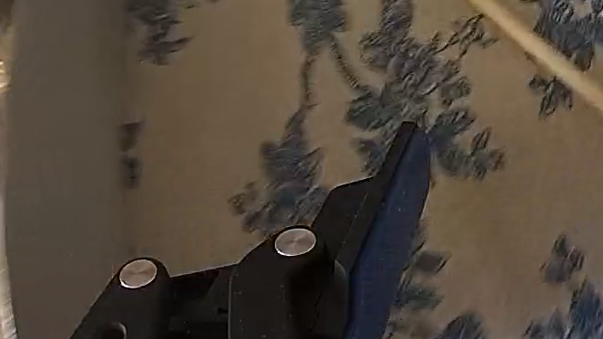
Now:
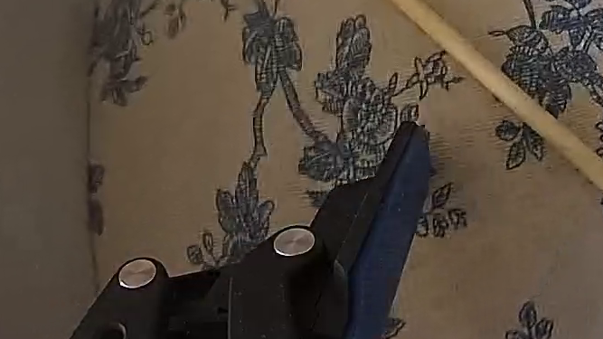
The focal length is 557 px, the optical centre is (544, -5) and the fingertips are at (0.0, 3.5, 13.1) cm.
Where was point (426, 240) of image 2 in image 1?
[467, 182]
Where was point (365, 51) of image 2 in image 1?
[408, 14]
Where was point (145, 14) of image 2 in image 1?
out of view
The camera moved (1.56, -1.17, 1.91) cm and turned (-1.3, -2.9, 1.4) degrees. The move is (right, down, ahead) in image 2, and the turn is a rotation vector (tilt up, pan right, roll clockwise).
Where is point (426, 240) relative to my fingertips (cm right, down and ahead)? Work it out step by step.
Match in image 1: (467, 182)
Lens distortion: too large to triangulate
Depth ≈ 11.6 cm
Right of the camera ≈ -2.7 cm
Down from the camera ≈ 5.6 cm
From the fingertips = (right, down, depth) - fingertips = (-2.7, 5.6, 11.6) - (0.0, 3.5, 13.1) = (-2.7, 2.1, -1.5) cm
Between the fingers? maybe
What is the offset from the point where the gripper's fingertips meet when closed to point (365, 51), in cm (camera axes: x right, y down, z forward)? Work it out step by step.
Match in image 1: (408, 14)
Lens distortion: small
Without the rotation = (408, 14) rotated by (1.3, 2.9, -1.4) degrees = (438, 4)
Parallax in x = 438 - 365 = 73 px
Pixels from centre = 438 - 544 = -106 px
Depth = (focal length * move right - pixels from centre * move ahead) / parallax = (557 * 1.56 - (-106) * 1.91) / 73 = (868.92 - (-202.46)) / 73 = 1071.38 / 73 = 14.7 cm
Right of the camera ≈ -4.9 cm
Down from the camera ≈ 1.5 cm
From the fingertips = (right, down, depth) - fingertips = (-4.9, 1.5, 14.7) - (0.0, 3.5, 13.1) = (-4.9, -2.0, 1.6) cm
Between the fingers? no
